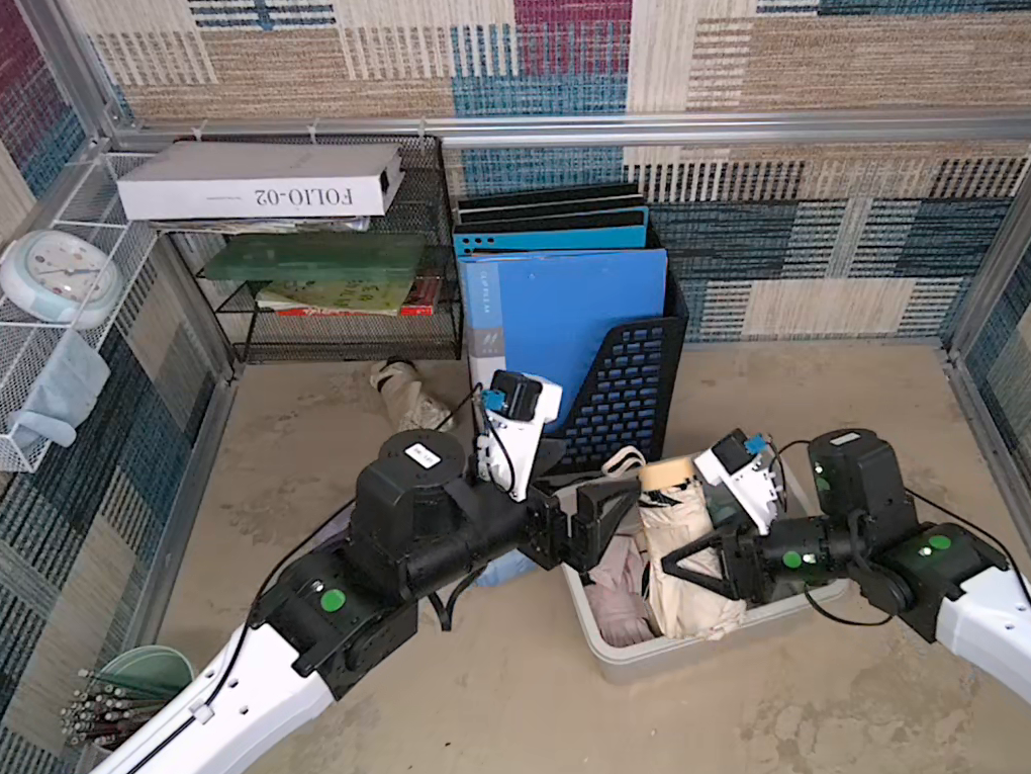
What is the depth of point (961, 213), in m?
1.093
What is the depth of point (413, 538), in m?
0.508
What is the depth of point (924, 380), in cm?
121.7
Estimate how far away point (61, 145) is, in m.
0.888
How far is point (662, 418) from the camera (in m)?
1.019
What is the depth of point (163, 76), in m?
0.910
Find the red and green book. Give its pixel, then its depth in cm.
(418, 297), 103.9 cm
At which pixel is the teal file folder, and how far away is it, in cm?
(625, 228), 96.3 cm
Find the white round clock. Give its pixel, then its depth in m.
(68, 280), 0.766 m
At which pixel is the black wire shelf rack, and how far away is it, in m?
(386, 286), 1.040 m
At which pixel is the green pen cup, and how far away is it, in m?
(135, 669), 0.776 m
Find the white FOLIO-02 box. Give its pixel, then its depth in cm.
(343, 181), 80.5 cm
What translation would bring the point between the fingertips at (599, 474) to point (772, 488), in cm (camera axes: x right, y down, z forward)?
15.8, 1.5, 3.0
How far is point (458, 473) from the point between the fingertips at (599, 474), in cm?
19.8
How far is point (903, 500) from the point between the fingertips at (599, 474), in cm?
24.7
